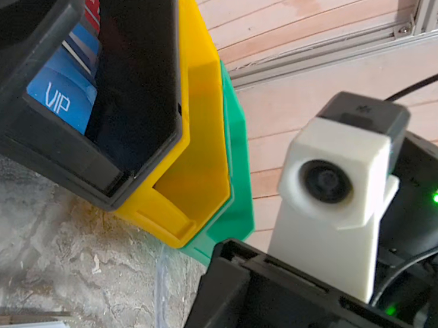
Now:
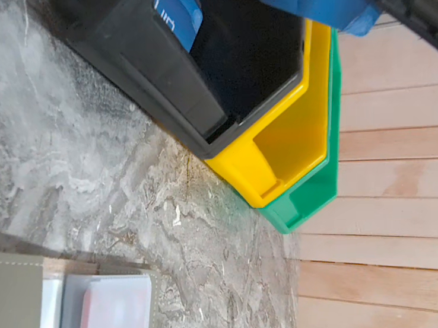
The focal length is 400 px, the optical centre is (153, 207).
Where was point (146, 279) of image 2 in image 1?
[62, 324]
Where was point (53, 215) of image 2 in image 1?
out of view
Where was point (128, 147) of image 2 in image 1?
[37, 209]
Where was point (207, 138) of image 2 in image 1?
[107, 193]
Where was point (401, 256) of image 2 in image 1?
hidden
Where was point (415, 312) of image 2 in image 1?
hidden
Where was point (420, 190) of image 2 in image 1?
hidden
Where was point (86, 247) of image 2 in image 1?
out of view
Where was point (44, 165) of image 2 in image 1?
out of view
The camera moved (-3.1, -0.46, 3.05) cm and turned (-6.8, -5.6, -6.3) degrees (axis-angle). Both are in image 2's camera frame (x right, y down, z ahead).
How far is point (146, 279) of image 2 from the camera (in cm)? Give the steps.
In image 1: (62, 324)
Lens distortion: small, but non-square pixels can throw off triangulation
Estimated depth ≈ 20.8 cm
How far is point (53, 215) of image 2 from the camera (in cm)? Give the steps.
In image 1: out of view, so can't triangulate
Estimated depth ≈ 16.4 cm
